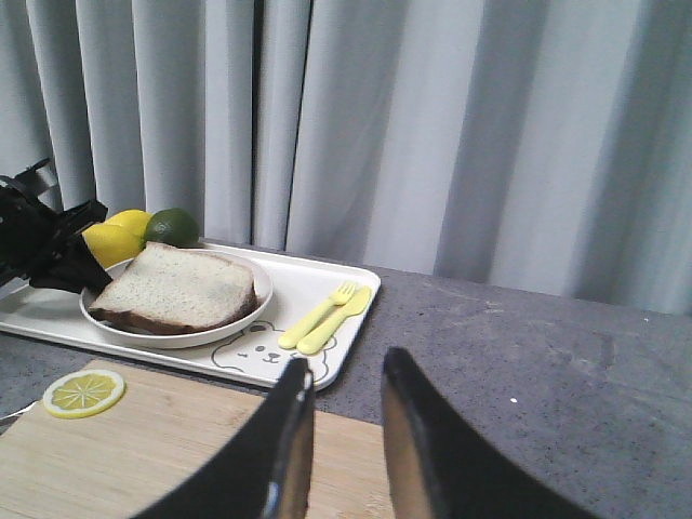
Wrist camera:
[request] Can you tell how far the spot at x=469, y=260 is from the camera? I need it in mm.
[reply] 754 mm.
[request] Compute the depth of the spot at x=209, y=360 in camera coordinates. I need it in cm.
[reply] 50.4 cm.
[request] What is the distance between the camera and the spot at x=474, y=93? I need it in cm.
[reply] 65.2 cm.
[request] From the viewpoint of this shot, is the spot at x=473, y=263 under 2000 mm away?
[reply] Yes.
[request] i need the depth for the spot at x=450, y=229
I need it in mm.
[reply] 722 mm.
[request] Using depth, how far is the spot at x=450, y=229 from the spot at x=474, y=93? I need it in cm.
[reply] 17.9 cm.
